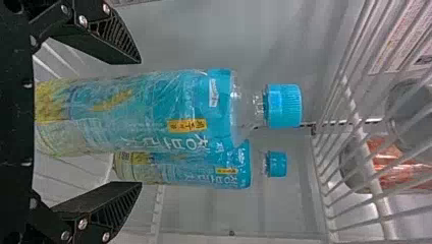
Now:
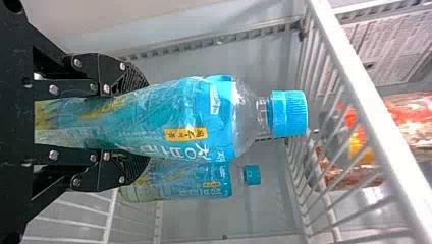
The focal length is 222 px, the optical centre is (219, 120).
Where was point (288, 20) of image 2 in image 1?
out of view
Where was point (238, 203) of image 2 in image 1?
[251, 197]
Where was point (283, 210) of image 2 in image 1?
[303, 210]
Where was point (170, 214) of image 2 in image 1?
[172, 200]
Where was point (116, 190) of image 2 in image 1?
[110, 167]
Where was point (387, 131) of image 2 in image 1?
out of view
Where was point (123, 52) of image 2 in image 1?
out of view
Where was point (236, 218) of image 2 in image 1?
[247, 213]
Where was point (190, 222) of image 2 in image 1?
[193, 212]
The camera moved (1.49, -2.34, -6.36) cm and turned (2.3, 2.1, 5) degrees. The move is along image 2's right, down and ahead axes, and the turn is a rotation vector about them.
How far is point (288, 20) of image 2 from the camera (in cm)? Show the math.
Same point in image 1: out of view, so can't triangulate
Depth ≈ 24.5 cm
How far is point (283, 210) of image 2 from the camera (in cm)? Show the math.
Same point in image 1: (303, 210)
Lens distortion: small
Corrected for the turn = (303, 210) rotated by (-2.3, -2.1, -5) degrees = (303, 212)
Shift in x = 303 − 283 = 20 px
Pixels from centre = 303 − 219 = 84 px
Depth = (focal length × move right − pixels from centre × move ahead) / shift = (222 × 1.49 − 84 × (-6.36)) / 20 = (330.78 − (-534.24)) / 20 = 865.02 / 20 = 43.3 cm
